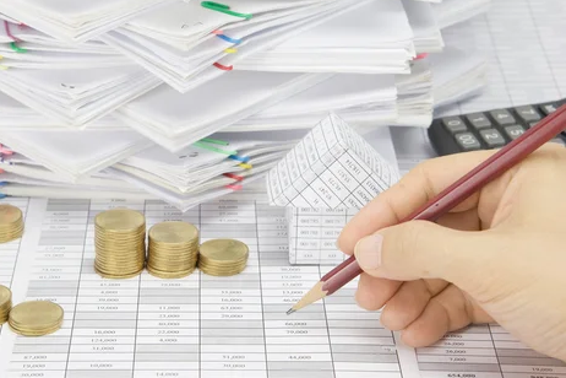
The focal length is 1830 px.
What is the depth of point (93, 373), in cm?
72.8
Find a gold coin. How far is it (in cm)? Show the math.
Location: (36, 316)
Edges: (9, 318), (63, 313)
Span in the image = √((63 − 9)² + (318 − 313)²) = 54 px
Physical span ≈ 2.2 cm
Distance = focal length × physical span ÷ span in the image = 1830 × 2.2 ÷ 54 = 74.6 cm
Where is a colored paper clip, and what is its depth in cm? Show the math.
Location: (224, 9)
Edges: (201, 1), (250, 17)
Span in the image = √((250 − 201)² + (17 − 1)²) = 52 px
Physical span ≈ 2.2 cm
Distance = focal length × physical span ÷ span in the image = 1830 × 2.2 ÷ 52 = 77.4 cm
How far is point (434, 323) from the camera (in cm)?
74.3
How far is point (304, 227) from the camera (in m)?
0.788
